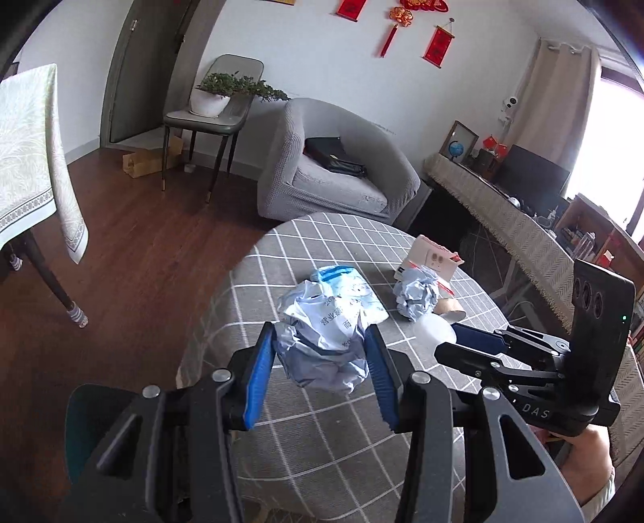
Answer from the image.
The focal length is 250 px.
The additional distance from the camera to pixel (167, 193), beyond pixel (152, 357), is 59.2 cm.
Pixel (318, 100) and pixel (470, 188) are 100.9 cm apart.
The z-distance from the camera to pixel (335, 335) is 11.6 cm.
